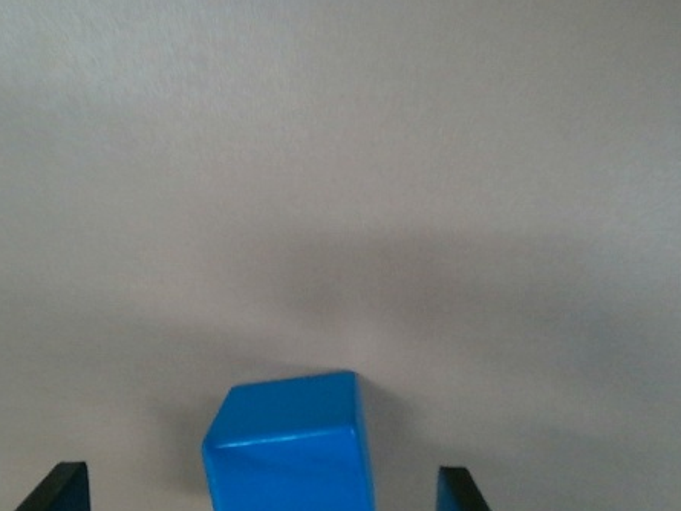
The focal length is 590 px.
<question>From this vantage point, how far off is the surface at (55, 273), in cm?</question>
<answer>I'd estimate 21.8cm.</answer>
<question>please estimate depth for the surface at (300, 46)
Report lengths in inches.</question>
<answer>8.0in from the camera.</answer>
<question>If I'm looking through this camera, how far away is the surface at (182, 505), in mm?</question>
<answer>The camera is 232mm from the surface at (182, 505).</answer>
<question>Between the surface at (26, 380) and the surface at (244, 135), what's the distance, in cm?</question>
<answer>About 12.9cm.</answer>
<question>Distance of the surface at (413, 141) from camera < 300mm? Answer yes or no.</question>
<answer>yes</answer>
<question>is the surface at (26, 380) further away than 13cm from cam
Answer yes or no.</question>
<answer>yes</answer>
